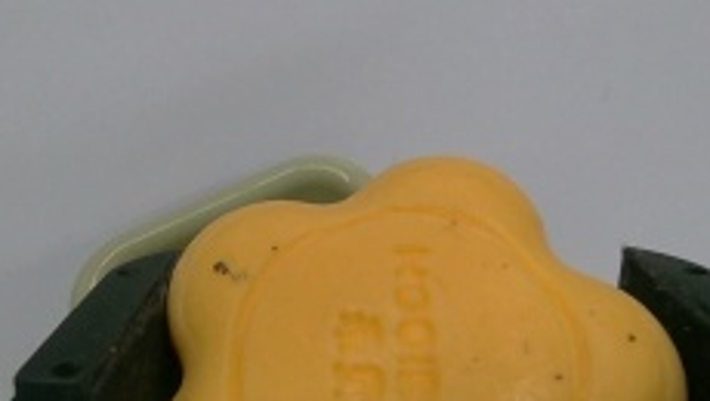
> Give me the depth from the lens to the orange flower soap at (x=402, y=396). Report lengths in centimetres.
Somewhere near 6.6 cm.
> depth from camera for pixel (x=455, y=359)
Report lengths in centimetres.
I'd estimate 6.8 cm.
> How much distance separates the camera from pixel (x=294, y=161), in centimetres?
Approximately 18.1 cm.
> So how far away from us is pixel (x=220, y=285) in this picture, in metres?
Roughly 0.077 m.
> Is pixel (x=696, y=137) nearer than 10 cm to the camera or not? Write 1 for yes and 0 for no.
0
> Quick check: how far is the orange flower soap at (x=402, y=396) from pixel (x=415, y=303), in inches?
About 0.4 in apart.
